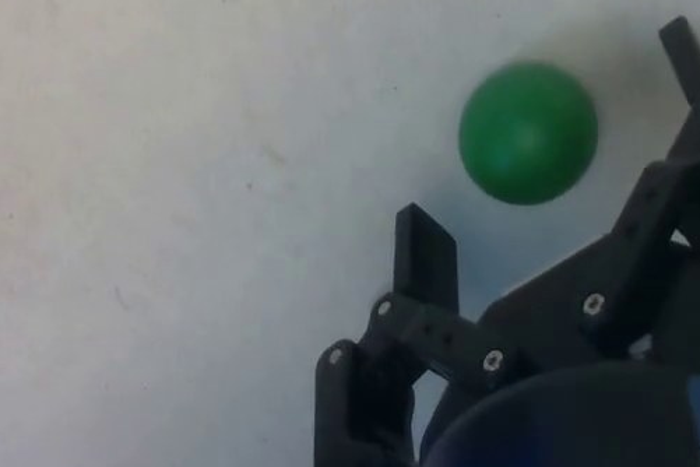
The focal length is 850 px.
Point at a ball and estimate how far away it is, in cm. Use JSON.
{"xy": [528, 133], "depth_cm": 25.1}
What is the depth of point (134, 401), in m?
0.388
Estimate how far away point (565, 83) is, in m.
0.257
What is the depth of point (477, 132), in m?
0.259
